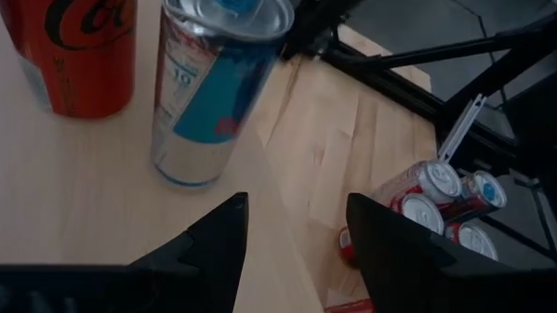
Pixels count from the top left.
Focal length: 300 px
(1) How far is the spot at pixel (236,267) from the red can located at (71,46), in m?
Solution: 0.144 meters
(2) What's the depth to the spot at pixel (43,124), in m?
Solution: 0.194 meters
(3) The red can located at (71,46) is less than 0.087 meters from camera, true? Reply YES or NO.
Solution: NO
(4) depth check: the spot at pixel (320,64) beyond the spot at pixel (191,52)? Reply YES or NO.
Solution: YES
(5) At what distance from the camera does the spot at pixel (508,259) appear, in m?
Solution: 1.902 meters
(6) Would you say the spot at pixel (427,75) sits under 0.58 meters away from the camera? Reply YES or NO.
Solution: NO
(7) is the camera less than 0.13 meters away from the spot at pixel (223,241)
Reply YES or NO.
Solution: YES
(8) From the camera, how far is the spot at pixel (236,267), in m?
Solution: 0.086 meters
